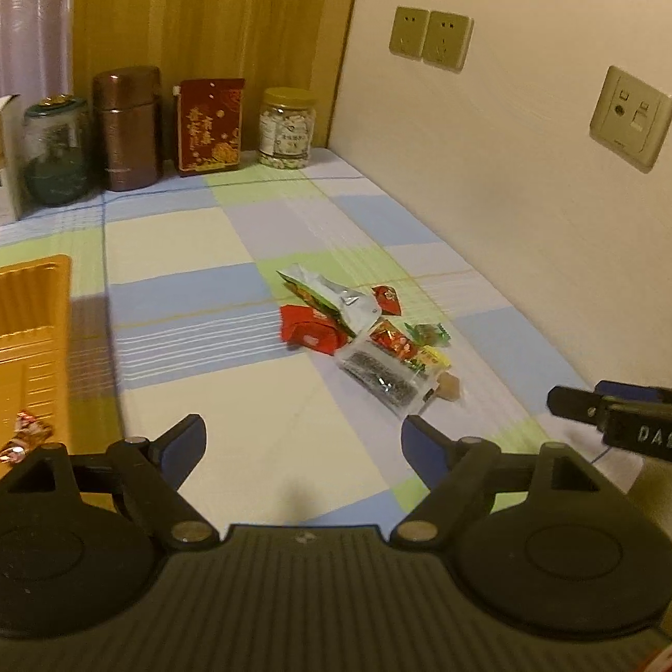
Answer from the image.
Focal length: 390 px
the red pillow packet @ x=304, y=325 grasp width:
3.5 centimetres
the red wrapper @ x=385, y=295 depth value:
40.6 centimetres
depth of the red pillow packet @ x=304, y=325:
34.8 centimetres
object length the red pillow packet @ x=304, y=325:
6.4 centimetres
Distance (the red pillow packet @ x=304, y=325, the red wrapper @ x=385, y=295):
10.9 centimetres
